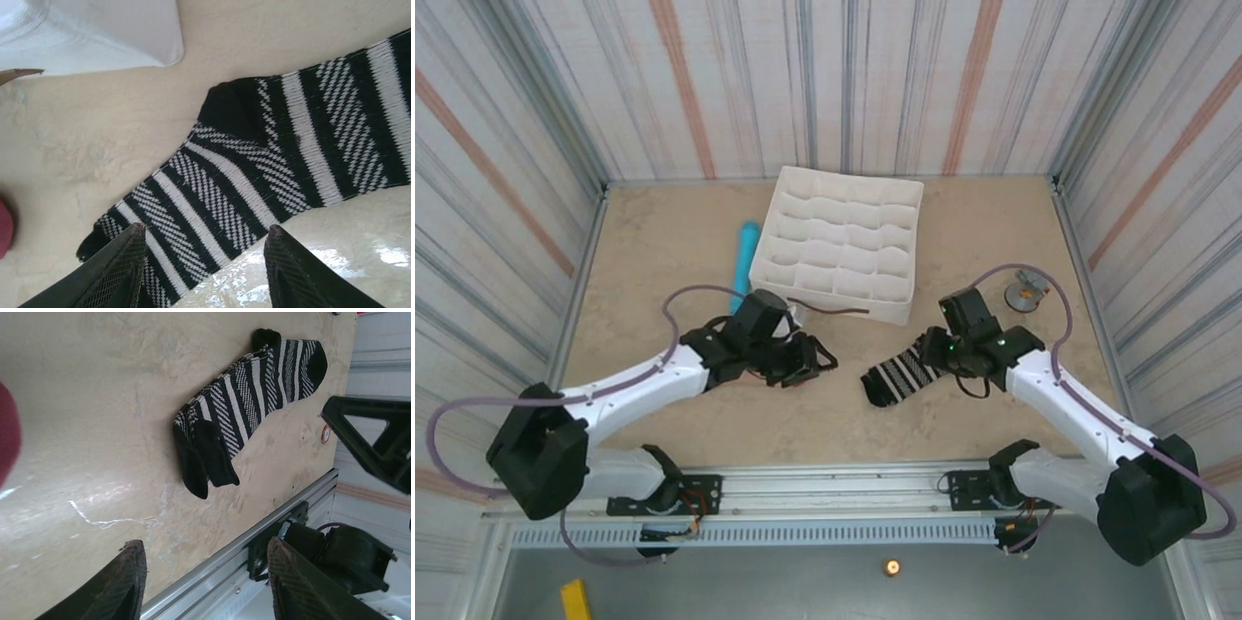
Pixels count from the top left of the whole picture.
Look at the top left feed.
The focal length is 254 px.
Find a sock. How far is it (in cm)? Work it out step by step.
Location: (270, 167)
Endpoints: (215, 87), (284, 221)
Apparent span = √((284 - 215)² + (221 - 87)²) = 151 px
Physical span ≈ 9.4 cm
Depth = focal length · physical span / apparent span = 254 · 9.4 / 151 = 15.8 cm
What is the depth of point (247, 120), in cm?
15.3
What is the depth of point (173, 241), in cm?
18.5
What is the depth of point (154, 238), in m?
0.190
